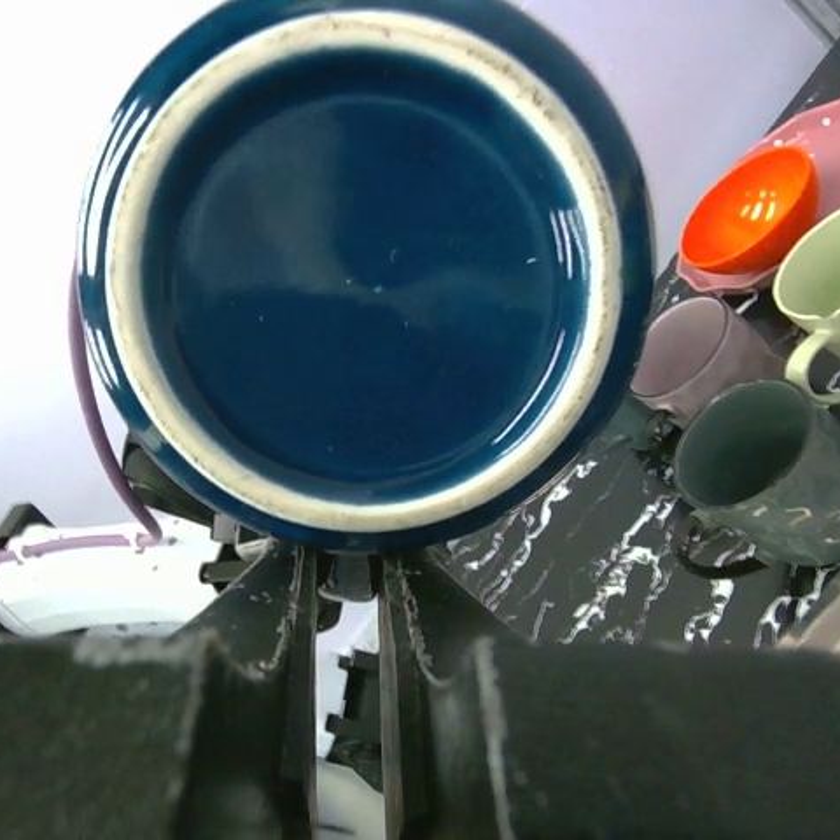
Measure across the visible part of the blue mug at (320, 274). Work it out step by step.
Actual size ≈ 7.8 cm
Endpoints: (77, 274), (651, 274)
Apparent size = 651 - 77 = 574 px
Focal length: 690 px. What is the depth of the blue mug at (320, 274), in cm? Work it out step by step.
Depth = focal length * actual size / apparent size = 690 * 7.8 / 574 = 9.4 cm
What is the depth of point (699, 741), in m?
0.03
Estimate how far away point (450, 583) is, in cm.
9.7
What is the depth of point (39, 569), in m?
0.43
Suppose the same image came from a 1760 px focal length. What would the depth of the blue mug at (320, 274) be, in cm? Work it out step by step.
Depth = focal length * actual size / apparent size = 1760 * 7.8 / 574 = 23.9 cm
